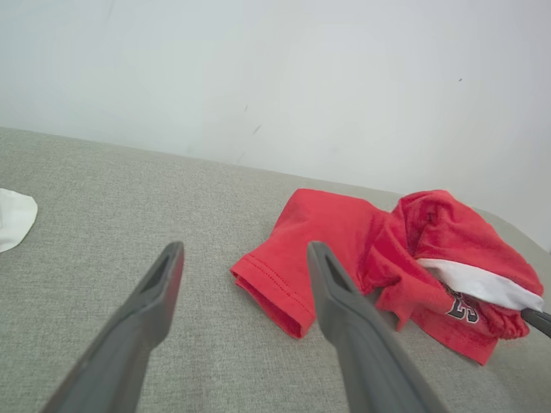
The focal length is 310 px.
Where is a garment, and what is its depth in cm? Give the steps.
Location: (424, 252)
Edges: (257, 247), (543, 289)
Span in the image = √((543 − 257)² + (289 − 247)²) = 289 px
Real span ≈ 22.0 cm
Distance = focal length × real span / span in the image = 310 × 22.0 / 289 = 23.6 cm
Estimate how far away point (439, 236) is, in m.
0.247
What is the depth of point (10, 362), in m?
0.160
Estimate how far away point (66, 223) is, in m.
0.242
